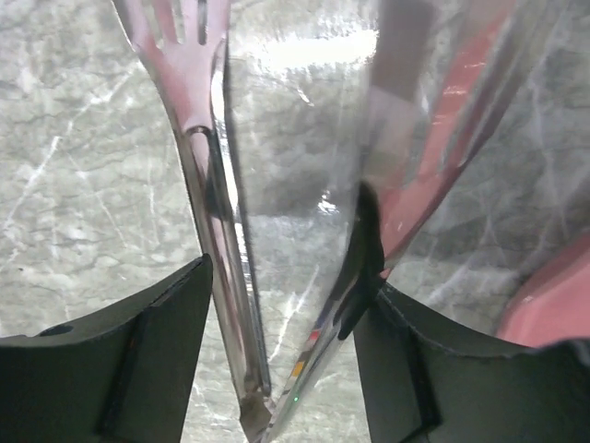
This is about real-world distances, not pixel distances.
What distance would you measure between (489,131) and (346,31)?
62 millimetres

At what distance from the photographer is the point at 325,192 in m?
0.16

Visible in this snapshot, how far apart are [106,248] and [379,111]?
0.575 feet

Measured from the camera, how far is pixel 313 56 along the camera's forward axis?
5.26 inches

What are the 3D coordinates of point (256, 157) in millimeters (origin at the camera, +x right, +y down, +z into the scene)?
(-16, -29, 159)

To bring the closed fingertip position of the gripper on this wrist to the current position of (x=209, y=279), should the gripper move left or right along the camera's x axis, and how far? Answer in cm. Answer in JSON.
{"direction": "left", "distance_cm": 2.9}

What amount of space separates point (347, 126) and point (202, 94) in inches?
2.47

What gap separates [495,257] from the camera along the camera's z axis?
0.15 metres

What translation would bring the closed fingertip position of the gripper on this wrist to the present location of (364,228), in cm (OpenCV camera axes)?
(3.7, -1.6, 0.8)

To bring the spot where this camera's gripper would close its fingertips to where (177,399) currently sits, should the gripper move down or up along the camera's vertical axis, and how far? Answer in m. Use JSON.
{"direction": "down", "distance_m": 0.036}

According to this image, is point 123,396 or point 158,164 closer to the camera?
point 123,396

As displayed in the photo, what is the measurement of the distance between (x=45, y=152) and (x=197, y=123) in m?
0.10

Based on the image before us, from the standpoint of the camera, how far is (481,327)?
0.16 metres

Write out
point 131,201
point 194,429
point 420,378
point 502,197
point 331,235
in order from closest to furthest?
point 420,378 < point 502,197 < point 331,235 < point 131,201 < point 194,429

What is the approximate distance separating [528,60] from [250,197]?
0.12 meters

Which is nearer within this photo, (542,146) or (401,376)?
(401,376)

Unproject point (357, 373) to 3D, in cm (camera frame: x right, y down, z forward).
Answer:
(3.5, 8.3, 20.0)

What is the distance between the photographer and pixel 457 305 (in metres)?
0.16

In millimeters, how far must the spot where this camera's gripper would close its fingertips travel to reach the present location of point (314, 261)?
30

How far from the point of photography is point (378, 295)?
4.06 inches

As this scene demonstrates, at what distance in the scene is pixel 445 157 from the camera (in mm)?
135

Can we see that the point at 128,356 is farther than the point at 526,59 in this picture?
No

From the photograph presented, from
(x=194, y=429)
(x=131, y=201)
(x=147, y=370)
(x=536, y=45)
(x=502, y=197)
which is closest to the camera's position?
(x=147, y=370)

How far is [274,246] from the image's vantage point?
7.01 inches

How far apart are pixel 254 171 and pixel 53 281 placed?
184 millimetres

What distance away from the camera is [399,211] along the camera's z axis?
5.87 inches

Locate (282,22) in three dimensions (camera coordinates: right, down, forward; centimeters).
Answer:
(-0.4, -7.4, 13.2)
